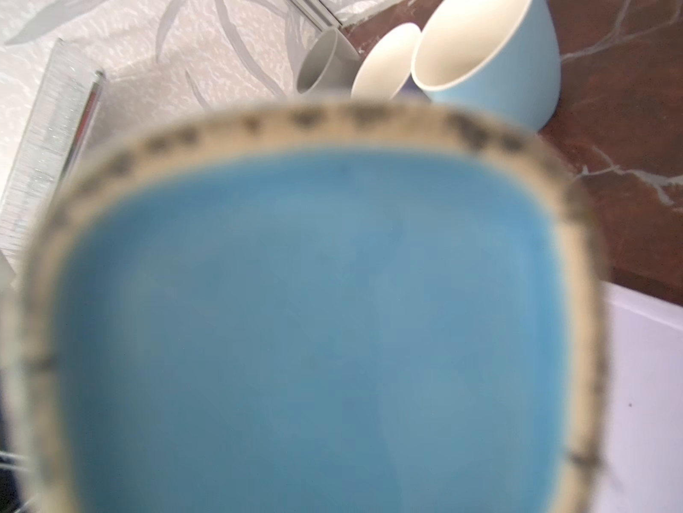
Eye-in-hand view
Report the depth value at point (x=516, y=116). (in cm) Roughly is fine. Roughly 23 cm from the viewpoint.
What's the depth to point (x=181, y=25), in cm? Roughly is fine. Roughly 50 cm from the viewpoint.
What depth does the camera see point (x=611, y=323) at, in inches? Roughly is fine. 7 in.
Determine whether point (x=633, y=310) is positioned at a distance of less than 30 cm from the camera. yep
